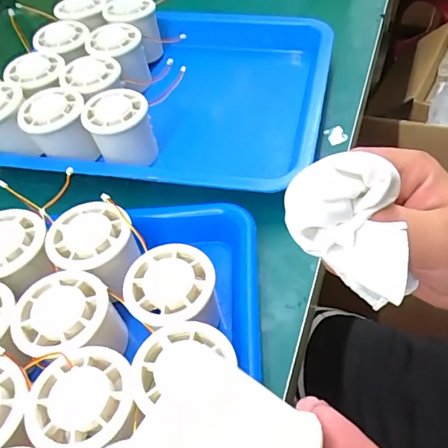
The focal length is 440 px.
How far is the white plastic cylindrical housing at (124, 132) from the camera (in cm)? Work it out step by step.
Opposite edges: (83, 127), (152, 127)
Real size ≈ 6.1 cm
Size in pixels = 152 - 83 = 69 px
Depth = focal length * real size / size in pixels = 440 * 6.1 / 69 = 38.9 cm
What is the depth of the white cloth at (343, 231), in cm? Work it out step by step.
Opposite edges: (374, 153), (374, 310)
Real size ≈ 7.2 cm
Size in pixels = 310 - 153 = 157 px
Depth = focal length * real size / size in pixels = 440 * 7.2 / 157 = 20.2 cm
